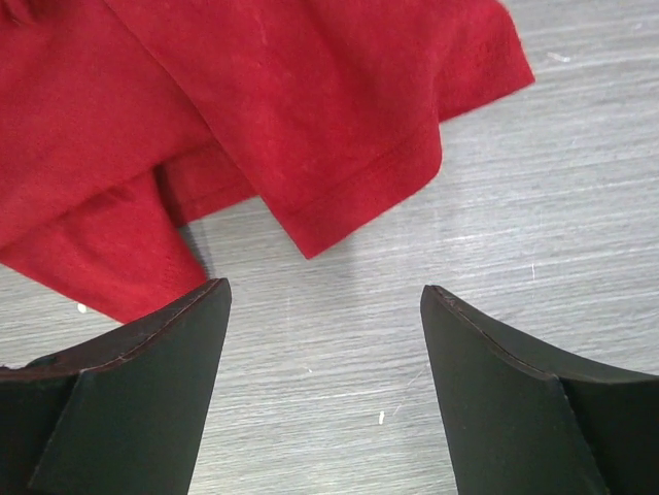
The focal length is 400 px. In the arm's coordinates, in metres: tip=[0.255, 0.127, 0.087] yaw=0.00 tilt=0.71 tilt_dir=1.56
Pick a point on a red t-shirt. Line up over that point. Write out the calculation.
Red t-shirt: at (154, 113)
Going straight down, the gripper lands at: (324, 256)
Offset right in the image ≈ -0.079 m
Offset up in the image ≈ 0.072 m
Image right, in the arm's axes = (cos(yaw), sin(yaw)) = (cos(0.00), sin(0.00)) = (1.000, 0.000)
Image up, in the arm's axes = (-sin(yaw), cos(yaw)) = (0.000, 1.000)
Move = offset right × image right + offset up × image up = -0.079 × (1.000, 0.000) + 0.072 × (0.000, 1.000) = (-0.079, 0.072) m
Target = tip + move = (0.255, 0.127) + (-0.079, 0.072) = (0.176, 0.199) m
Length of the move = √((-0.079)² + 0.072²) = 0.107 m
Lined up to begin with (within 0.02 m)? 0.107 ≥ 0.02, so no
